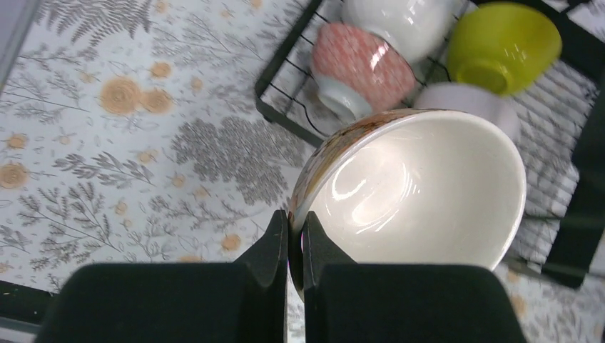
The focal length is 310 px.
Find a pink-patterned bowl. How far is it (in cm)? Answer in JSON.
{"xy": [362, 73], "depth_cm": 27.8}
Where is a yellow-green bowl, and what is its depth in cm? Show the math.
Location: (505, 43)
Opposite edges: (453, 32), (552, 62)
Size in the image = √((552 − 453)² + (62 − 32)²) = 103 px
Real size ≈ 10.4 cm
Depth = focal length × real size / size in the image = 310 × 10.4 / 103 = 31.3 cm
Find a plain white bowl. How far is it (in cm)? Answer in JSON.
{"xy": [410, 23], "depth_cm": 29.0}
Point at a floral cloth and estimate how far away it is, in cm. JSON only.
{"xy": [150, 169], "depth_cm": 35.0}
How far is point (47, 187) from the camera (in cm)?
33.5
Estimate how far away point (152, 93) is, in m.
0.360
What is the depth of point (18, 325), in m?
0.319
